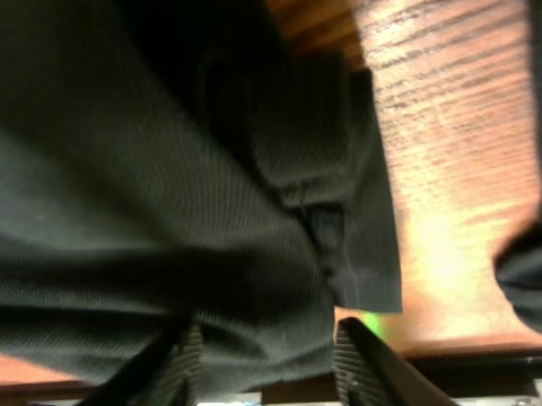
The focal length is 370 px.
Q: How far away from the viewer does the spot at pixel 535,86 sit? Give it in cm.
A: 7.0
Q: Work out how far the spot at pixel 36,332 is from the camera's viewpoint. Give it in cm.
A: 10.8
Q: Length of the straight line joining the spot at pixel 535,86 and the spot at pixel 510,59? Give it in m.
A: 0.009
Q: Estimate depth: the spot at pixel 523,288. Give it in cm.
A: 13.2
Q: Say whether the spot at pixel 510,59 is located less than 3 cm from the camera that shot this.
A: No
